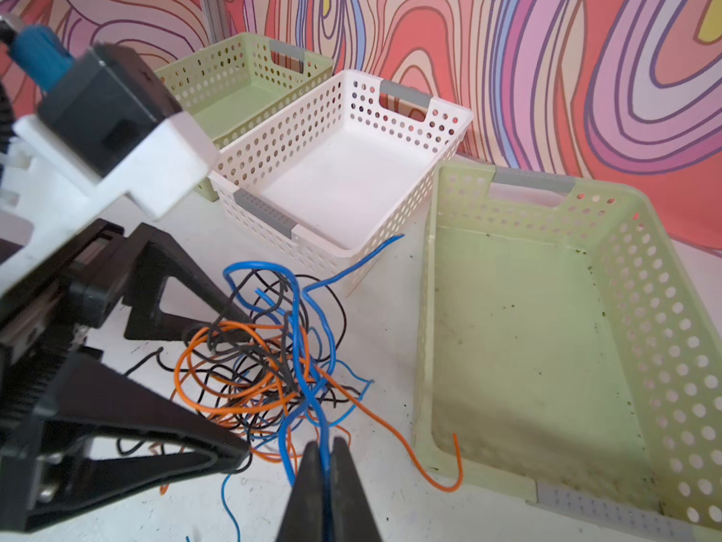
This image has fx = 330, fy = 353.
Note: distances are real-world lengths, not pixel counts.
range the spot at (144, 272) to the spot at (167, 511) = 18.6 centimetres
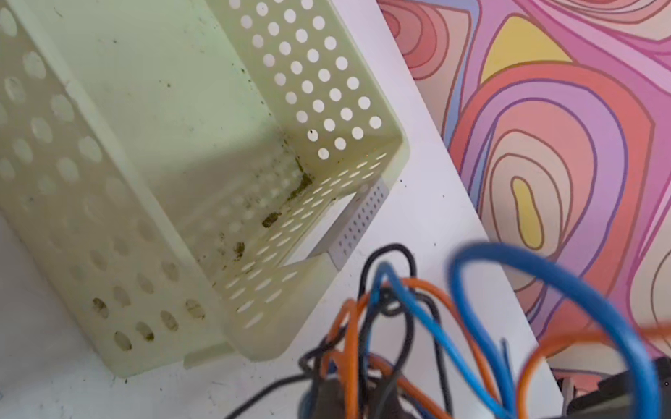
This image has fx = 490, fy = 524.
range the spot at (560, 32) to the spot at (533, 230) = 24.8 centimetres
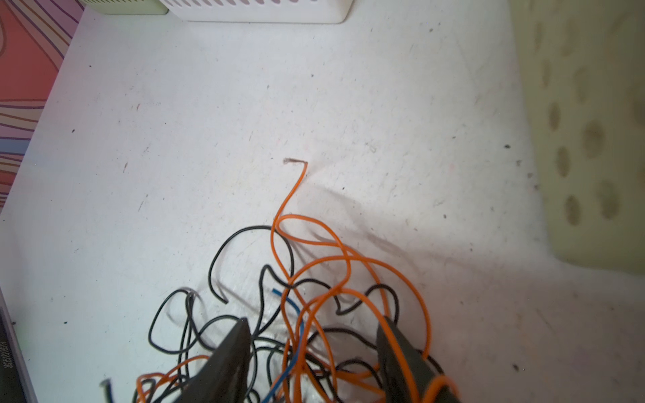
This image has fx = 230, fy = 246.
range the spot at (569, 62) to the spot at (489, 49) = 5.5 centimetres
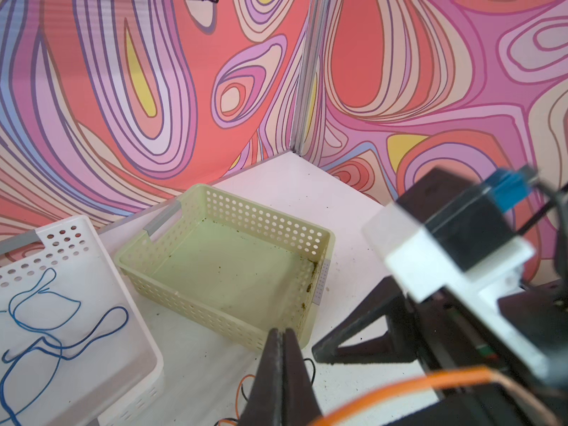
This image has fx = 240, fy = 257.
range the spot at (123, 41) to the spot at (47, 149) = 21.0 centimetres
